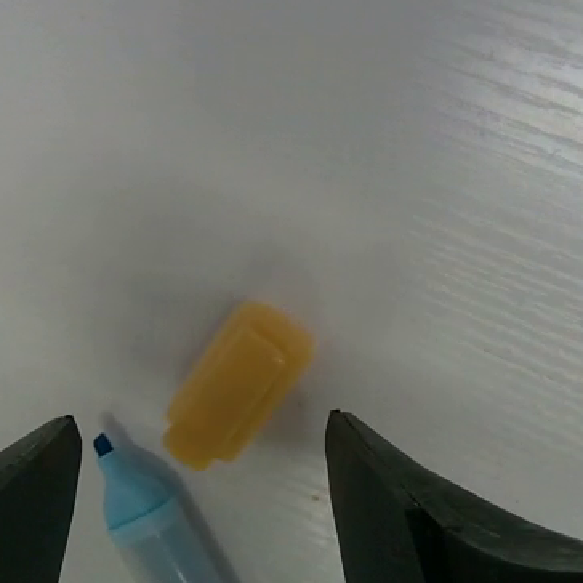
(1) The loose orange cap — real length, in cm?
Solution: Approx. 5cm.
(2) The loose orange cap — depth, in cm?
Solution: Approx. 16cm.
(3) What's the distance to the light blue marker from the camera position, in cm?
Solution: Approx. 18cm.
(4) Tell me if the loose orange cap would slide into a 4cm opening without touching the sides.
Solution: Yep.
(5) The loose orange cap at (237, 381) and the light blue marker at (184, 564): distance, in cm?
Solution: Approx. 6cm.
